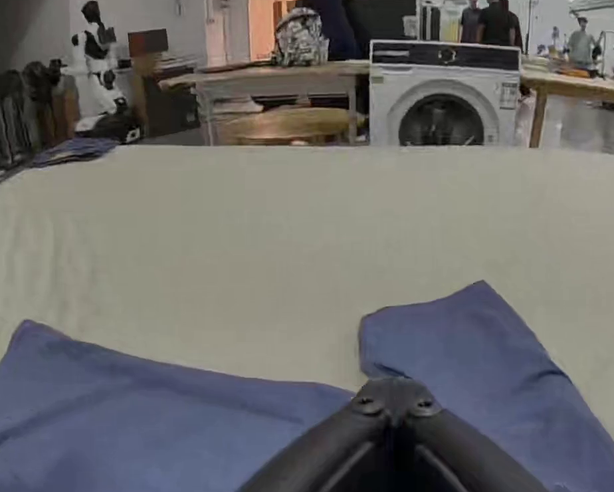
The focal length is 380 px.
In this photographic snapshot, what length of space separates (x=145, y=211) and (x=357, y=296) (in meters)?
0.47

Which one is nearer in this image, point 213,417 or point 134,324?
point 213,417

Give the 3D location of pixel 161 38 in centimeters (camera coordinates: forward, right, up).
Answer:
(507.0, -239.6, 306.6)

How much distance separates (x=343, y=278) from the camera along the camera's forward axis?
474mm

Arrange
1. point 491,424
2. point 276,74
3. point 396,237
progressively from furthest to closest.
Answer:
point 276,74
point 396,237
point 491,424

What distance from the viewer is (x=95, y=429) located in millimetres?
305

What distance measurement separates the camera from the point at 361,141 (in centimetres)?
175.2

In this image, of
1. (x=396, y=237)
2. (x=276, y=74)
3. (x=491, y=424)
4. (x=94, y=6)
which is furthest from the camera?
(x=94, y=6)

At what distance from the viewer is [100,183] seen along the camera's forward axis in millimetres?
867

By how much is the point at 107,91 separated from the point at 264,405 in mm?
4110

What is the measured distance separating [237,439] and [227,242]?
1.094 ft

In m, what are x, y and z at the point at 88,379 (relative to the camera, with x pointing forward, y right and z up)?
(0.353, -0.238, -0.142)

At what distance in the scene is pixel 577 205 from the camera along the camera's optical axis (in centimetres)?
57.8

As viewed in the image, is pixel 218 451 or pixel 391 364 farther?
pixel 391 364

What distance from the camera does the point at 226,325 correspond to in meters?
0.42

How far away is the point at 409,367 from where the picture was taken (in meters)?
0.33

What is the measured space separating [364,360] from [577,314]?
0.25m

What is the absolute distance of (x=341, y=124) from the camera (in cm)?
182.2

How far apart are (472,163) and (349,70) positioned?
816mm

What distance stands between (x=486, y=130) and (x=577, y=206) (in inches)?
34.61

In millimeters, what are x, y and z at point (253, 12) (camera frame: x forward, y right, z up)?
(5881, -1136, 4048)

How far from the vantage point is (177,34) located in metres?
5.56

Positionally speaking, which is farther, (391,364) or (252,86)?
(252,86)
